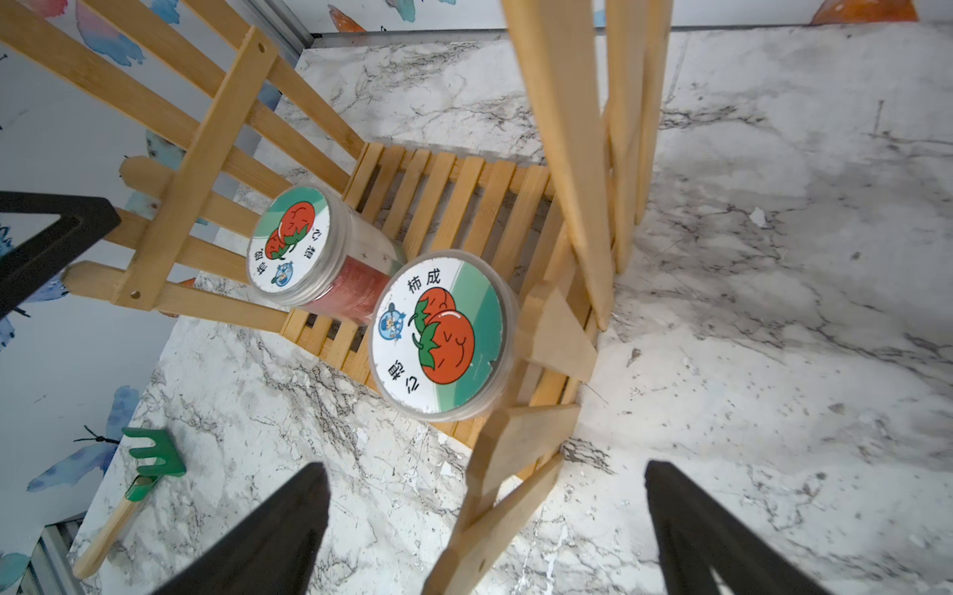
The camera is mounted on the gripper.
(1) what in-plane offset gets the end effector aligned with the jar at pixel (322, 261) in the wrist cam view
Roughly is fine.
Solution: 4 inches to the left; 0 inches up
(2) how far ahead along the gripper direction is the jar at pixel (322, 261)
Roughly is fine.
Solution: ~5 inches
